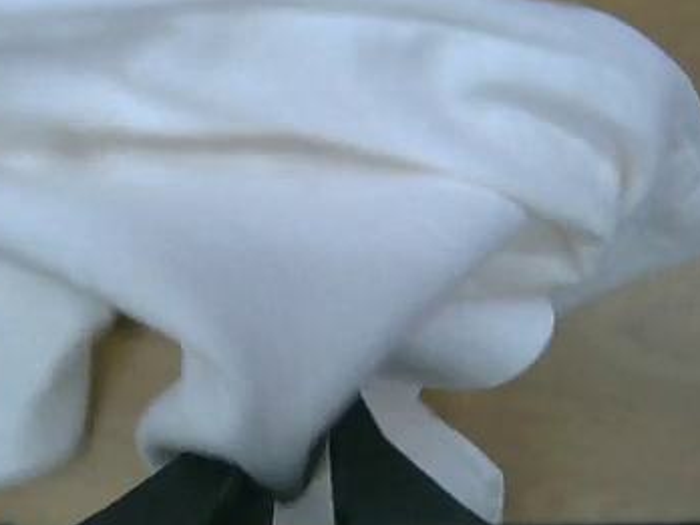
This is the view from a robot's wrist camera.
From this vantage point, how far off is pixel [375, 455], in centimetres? 10.1 centimetres.
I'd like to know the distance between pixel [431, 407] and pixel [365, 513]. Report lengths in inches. 8.3 inches.
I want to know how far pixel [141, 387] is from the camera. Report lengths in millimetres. 307 millimetres.
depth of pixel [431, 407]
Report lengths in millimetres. 290 millimetres.
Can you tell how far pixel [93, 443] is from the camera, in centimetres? 30.9 centimetres.
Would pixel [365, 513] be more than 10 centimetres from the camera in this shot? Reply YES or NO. NO.
